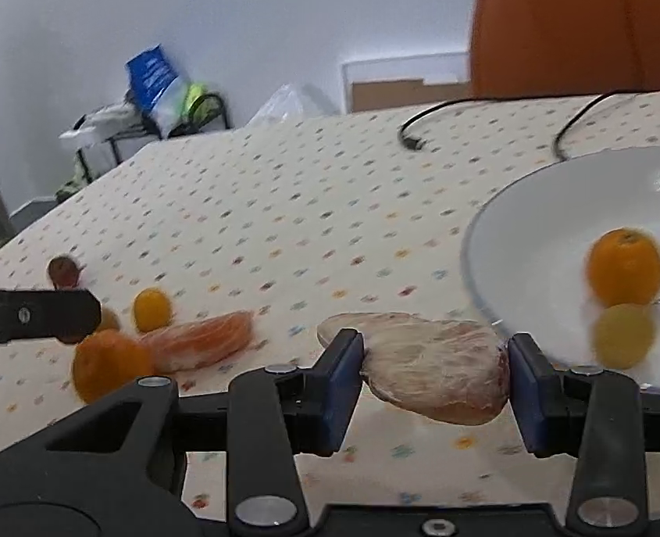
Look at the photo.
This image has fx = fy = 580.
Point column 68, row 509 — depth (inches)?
2.3 in
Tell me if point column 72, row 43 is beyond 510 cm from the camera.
No
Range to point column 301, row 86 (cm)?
188.3 cm
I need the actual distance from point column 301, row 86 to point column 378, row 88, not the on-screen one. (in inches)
11.0 in
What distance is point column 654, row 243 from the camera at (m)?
0.232 m
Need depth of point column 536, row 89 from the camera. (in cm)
59.1 cm
